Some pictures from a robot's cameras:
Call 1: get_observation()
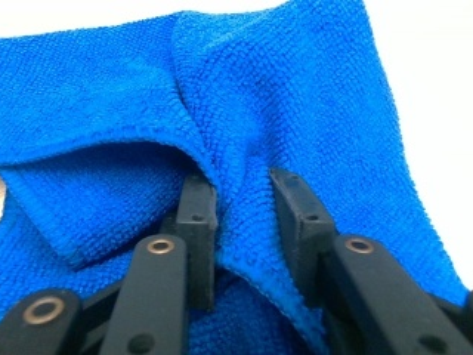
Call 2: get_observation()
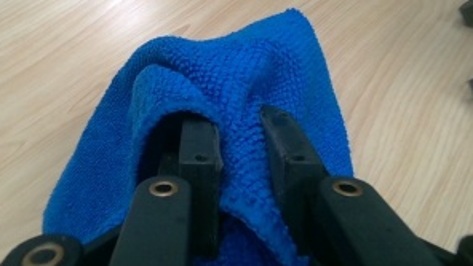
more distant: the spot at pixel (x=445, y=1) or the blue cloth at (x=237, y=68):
The spot at pixel (x=445, y=1)
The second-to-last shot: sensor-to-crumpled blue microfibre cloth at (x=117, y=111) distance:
9.2 cm
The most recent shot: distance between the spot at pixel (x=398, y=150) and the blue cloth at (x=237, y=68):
18.9 cm
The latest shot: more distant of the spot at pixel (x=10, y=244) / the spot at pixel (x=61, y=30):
The spot at pixel (x=61, y=30)
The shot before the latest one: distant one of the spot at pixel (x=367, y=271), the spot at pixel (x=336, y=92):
The spot at pixel (x=336, y=92)
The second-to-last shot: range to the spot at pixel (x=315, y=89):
10.8 cm
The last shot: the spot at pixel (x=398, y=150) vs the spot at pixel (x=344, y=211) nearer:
The spot at pixel (x=344, y=211)
